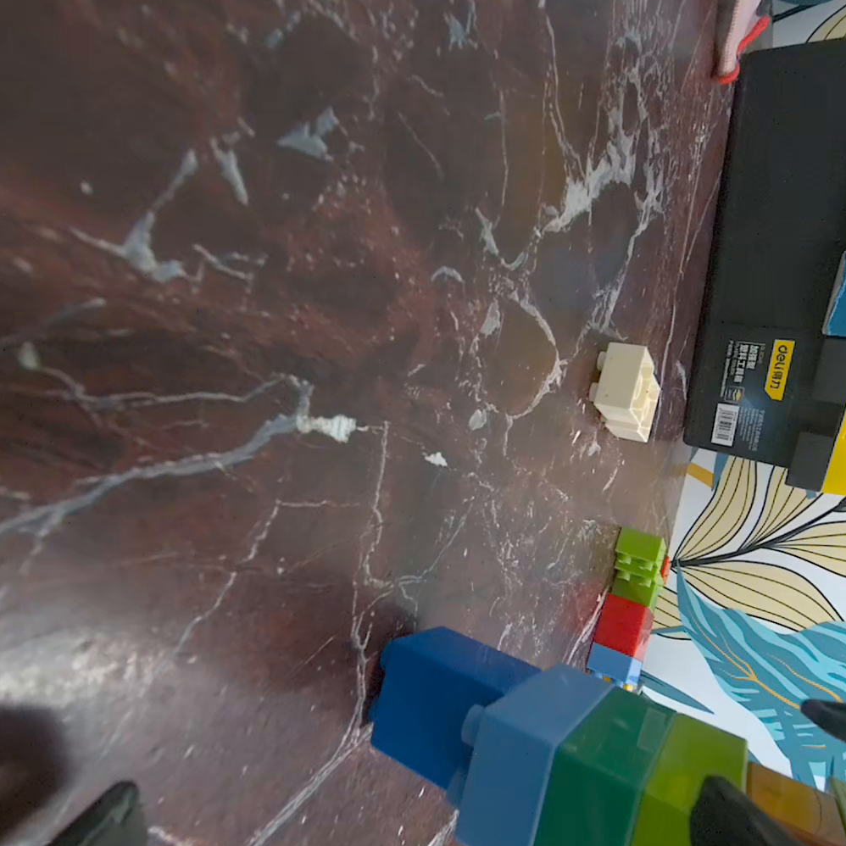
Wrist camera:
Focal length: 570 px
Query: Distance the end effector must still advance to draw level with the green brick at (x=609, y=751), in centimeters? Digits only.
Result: 2.9
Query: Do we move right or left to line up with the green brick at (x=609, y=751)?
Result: right
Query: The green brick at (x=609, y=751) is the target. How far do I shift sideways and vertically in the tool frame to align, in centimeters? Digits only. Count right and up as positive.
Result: 4.4, -2.5
